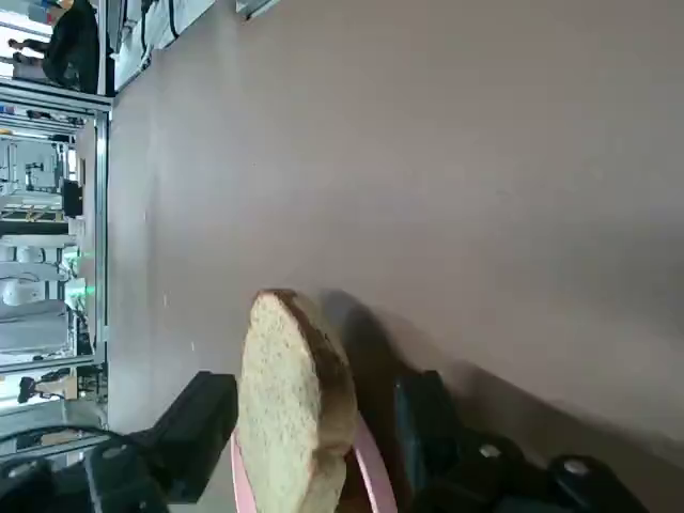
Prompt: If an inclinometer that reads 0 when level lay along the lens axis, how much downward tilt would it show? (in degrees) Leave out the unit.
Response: 34

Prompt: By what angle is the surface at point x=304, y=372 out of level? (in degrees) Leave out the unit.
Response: 3

